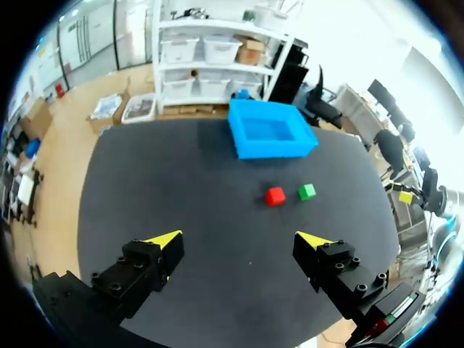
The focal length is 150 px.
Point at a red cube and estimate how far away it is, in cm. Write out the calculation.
Pixel: (274, 197)
Edge pixels: (265, 199), (284, 193)
Span in the image = √((284 - 265)² + (199 - 193)²) = 20 px
Physical span ≈ 4.4 cm
Depth = focal length × physical span / span in the image = 150 × 4.4 / 20 = 33.0 cm
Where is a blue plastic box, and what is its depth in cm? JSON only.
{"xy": [268, 128], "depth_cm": 46.3}
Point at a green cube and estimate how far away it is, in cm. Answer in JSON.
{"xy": [307, 191], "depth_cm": 34.8}
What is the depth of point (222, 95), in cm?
138.4
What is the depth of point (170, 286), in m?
0.21
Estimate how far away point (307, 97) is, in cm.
136.6
